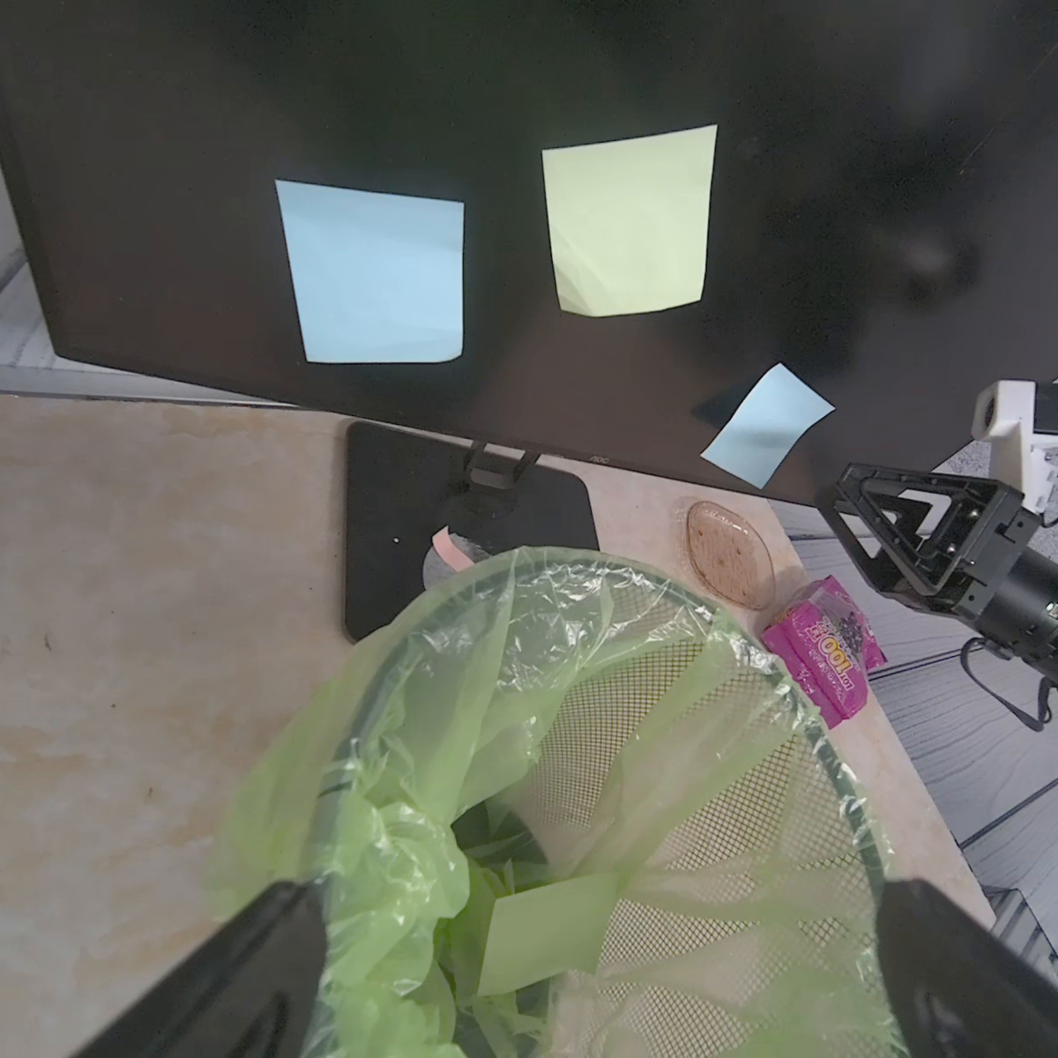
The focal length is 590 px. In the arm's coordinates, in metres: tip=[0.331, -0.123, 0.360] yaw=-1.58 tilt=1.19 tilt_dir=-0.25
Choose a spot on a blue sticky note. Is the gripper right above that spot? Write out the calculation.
Blue sticky note: at (376, 248)
Going straight down, the gripper lands at: (394, 942)
Gap right in the picture ~ -0.061 m
Gap up in the picture ~ 0.243 m
Picture right, in the arm's axes = (cos(yaw), sin(yaw)) = (cos(-1.58), sin(-1.58)) = (-0.009, -1.000)
Picture up, in the arm's axes = (-sin(yaw), cos(yaw)) = (1.000, -0.009)
Move = gap right * picture right + gap up * picture up = -0.061 * (-0.009, -1.000) + 0.243 * (1.000, -0.009) = (0.244, 0.059) m
Target = tip + move = (0.331, -0.123) + (0.244, 0.059) = (0.575, -0.064) m
Length of the move = sqrt(0.244**2 + 0.059**2) = 0.251 m
Lined up (within 0.02 m)? 0.251 >= 0.02, so no
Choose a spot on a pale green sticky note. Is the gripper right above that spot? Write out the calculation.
Pale green sticky note: at (628, 189)
Going straight down, the gripper lands at: (394, 942)
Gap right in the picture ~ 0.027 m
Gap up in the picture ~ 0.256 m
Picture right, in the arm's axes = (cos(yaw), sin(yaw)) = (cos(-1.58), sin(-1.58)) = (-0.009, -1.000)
Picture up, in the arm's axes = (-sin(yaw), cos(yaw)) = (1.000, -0.009)
Move = gap right * picture right + gap up * picture up = 0.027 * (-0.009, -1.000) + 0.256 * (1.000, -0.009) = (0.256, -0.029) m
Target = tip + move = (0.331, -0.123) + (0.256, -0.029) = (0.587, -0.152) m
Length of the move = sqrt(0.256**2 + (-0.029)**2) = 0.258 m
Lined up (within 0.02 m)? 0.258 >= 0.02, so no
